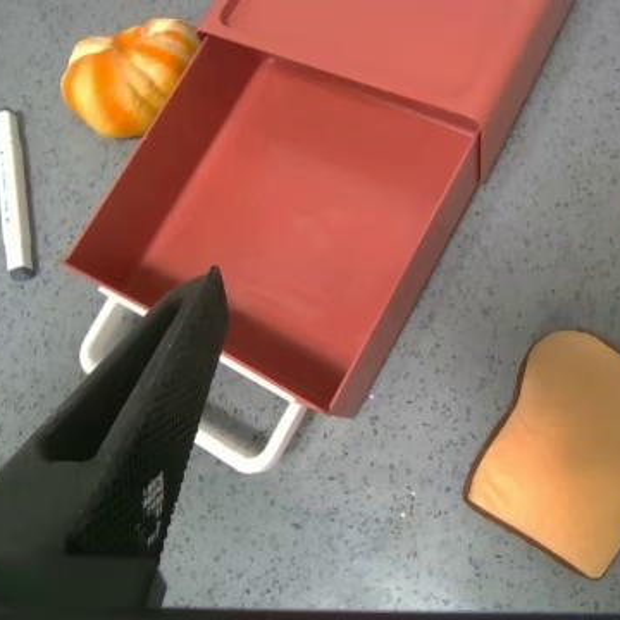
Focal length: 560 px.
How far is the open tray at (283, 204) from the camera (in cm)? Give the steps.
Physical size ~ 20.5 cm
Edges: (165, 105), (442, 256)
Size in the image = sqrt((442 - 165)**2 + (256 - 105)**2) = 315 px
Depth = focal length * physical size / size in the image = 560 * 20.5 / 315 = 36.4 cm
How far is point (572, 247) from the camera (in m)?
0.354
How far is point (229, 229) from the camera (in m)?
0.394
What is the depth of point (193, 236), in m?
0.397
